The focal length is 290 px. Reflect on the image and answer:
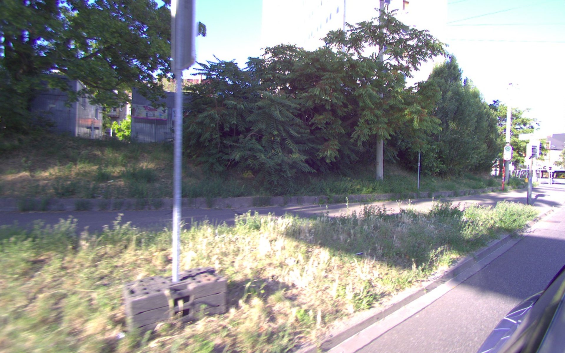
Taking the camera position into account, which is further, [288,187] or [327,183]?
[327,183]

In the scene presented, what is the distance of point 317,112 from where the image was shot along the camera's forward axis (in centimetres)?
1265

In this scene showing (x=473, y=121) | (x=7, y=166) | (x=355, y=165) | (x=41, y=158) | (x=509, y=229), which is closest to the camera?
(x=509, y=229)

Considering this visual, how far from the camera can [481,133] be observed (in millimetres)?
22014

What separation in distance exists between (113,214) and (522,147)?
83.5 metres

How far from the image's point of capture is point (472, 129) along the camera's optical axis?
19898 mm

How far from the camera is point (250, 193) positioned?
10101mm

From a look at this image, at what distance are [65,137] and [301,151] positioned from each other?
9288 mm

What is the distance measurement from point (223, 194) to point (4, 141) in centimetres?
751

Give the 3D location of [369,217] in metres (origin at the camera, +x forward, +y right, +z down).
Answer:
(6.80, 2.12, 1.00)

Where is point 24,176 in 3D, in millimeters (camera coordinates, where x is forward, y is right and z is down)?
(8735, -7604, 89)

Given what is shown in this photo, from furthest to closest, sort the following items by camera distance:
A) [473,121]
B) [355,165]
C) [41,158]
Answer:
[473,121]
[355,165]
[41,158]

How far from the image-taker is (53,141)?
1092cm

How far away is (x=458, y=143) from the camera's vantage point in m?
20.2

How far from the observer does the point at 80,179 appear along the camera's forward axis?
934cm

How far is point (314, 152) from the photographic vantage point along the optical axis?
40.0 ft

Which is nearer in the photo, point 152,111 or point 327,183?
point 327,183

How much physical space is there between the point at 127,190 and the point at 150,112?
242 inches

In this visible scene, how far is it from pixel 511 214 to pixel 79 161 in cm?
1322

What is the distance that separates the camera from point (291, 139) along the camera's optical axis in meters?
10.9

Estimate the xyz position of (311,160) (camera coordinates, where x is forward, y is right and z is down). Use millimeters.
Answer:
(14233, 1582, -599)

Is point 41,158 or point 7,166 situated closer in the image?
point 7,166

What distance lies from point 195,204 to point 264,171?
2706 mm
